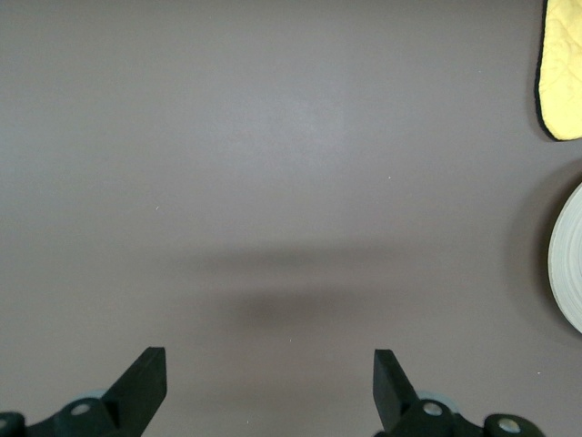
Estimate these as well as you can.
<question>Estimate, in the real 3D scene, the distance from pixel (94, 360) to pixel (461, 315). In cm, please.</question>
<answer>Approximately 56.6 cm.</answer>
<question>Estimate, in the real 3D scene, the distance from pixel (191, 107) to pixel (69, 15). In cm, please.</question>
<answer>Approximately 20.6 cm.</answer>
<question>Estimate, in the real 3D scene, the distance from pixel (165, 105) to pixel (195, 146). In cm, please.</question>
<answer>Approximately 7.1 cm.</answer>
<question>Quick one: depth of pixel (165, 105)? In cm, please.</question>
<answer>About 49.6 cm.</answer>
